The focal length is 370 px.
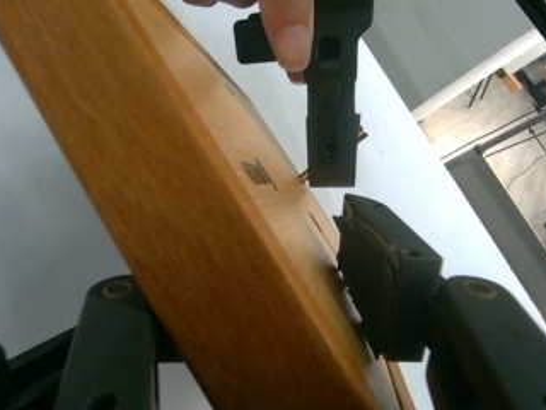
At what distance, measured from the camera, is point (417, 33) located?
60.05 inches

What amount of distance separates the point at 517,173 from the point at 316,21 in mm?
3436

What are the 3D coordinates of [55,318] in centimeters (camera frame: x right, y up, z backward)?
(-7.5, -3.9, -12.1)

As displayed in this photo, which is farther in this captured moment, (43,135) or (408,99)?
(408,99)

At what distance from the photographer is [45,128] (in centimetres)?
14.7

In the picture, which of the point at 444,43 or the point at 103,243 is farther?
the point at 444,43

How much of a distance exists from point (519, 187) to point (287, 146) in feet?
10.442

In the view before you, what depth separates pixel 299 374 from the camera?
5.4 cm

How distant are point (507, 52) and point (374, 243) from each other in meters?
1.668

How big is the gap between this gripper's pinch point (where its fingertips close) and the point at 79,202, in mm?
84

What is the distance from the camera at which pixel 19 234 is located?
4.90 inches

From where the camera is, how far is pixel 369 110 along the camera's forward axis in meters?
0.375

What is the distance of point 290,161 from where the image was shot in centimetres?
25.1

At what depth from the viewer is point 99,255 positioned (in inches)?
5.54

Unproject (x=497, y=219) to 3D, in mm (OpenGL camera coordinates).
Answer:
(905, -59, -1573)

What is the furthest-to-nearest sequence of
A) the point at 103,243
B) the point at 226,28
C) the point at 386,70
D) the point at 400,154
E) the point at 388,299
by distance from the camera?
1. the point at 386,70
2. the point at 400,154
3. the point at 226,28
4. the point at 103,243
5. the point at 388,299

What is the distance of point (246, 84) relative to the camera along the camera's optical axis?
0.257 m

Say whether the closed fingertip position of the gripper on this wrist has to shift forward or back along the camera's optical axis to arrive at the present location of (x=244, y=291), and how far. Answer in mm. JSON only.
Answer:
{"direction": "back", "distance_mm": 59}

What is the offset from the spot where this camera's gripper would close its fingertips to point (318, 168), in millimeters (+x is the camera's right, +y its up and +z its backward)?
(22, 25, -73)

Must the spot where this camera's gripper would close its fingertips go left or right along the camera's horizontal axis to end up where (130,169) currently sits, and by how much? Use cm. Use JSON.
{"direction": "left", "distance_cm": 2.1}

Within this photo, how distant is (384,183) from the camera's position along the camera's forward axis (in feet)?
1.071

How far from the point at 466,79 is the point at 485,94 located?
2.712m

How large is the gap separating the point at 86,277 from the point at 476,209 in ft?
5.747

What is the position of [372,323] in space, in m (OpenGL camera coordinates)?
(0.021, -0.025, -0.081)

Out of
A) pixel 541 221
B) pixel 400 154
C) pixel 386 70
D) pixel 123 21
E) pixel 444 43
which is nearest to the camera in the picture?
pixel 123 21

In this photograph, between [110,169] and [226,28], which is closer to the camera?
[110,169]

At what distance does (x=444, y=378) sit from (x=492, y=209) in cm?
173.5
